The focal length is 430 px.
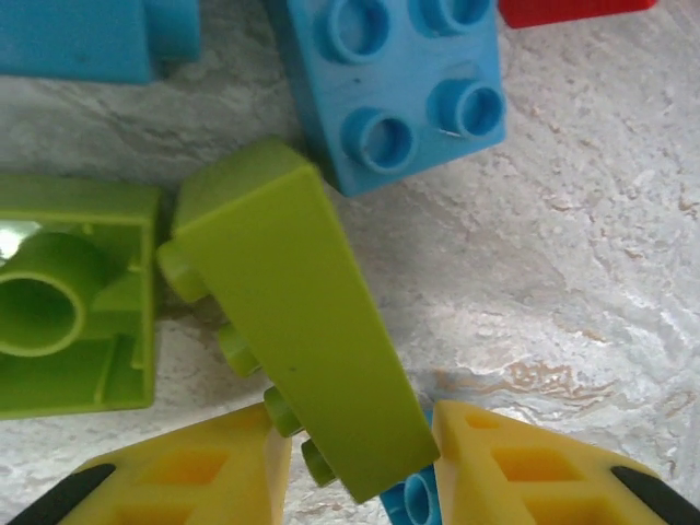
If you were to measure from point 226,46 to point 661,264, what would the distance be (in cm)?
13.7

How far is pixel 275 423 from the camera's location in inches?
2.84

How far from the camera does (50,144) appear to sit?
70 millimetres

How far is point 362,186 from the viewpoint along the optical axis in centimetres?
7.0

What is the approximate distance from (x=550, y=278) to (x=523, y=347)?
0.074 feet

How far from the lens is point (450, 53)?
0.066 m

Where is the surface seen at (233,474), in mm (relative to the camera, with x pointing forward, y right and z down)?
(62, -18, 30)

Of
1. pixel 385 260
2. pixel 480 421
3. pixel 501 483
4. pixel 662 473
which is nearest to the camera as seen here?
pixel 501 483

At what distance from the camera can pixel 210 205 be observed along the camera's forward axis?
5.5 cm

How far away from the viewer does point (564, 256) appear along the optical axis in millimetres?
118

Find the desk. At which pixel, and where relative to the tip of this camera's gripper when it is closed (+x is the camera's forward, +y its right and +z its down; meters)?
(569, 275), offset (0.028, 0.059, -0.032)

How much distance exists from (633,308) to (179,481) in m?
0.138

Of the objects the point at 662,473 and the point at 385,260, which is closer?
the point at 385,260

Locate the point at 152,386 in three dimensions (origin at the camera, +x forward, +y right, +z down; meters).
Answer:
(0.067, -0.032, 0.019)

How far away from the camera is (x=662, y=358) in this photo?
15.3 centimetres

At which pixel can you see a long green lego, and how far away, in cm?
(296, 317), 6.1 cm

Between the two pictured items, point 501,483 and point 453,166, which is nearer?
point 501,483

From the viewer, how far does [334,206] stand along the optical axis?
3.55 inches

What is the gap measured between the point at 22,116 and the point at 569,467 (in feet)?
0.330
